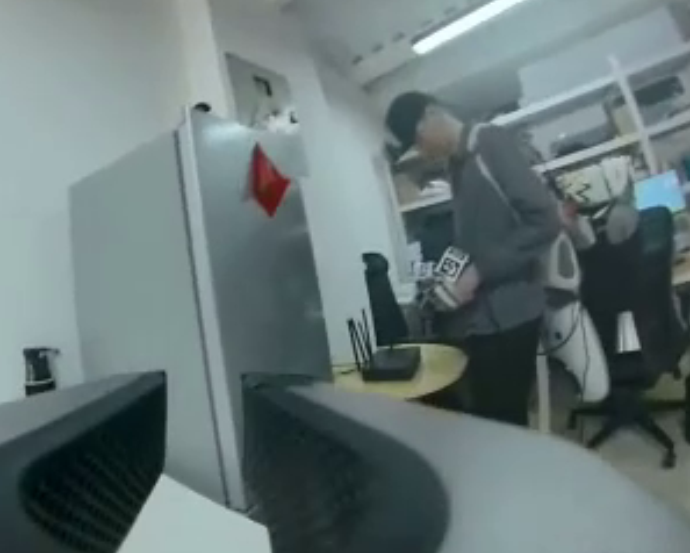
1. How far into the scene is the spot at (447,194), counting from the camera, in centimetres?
I'd say 304.7 centimetres.
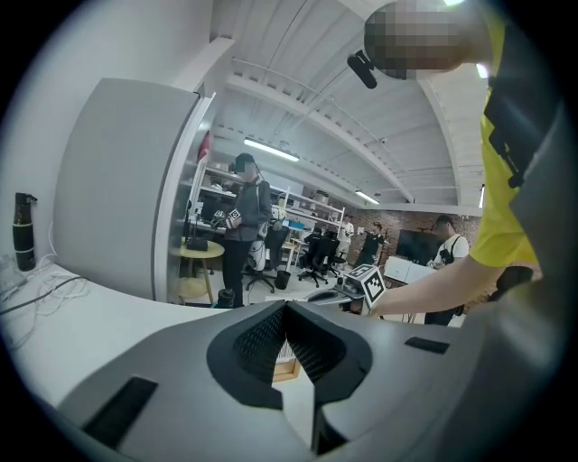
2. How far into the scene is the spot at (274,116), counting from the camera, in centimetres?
I'd say 205.9 centimetres.
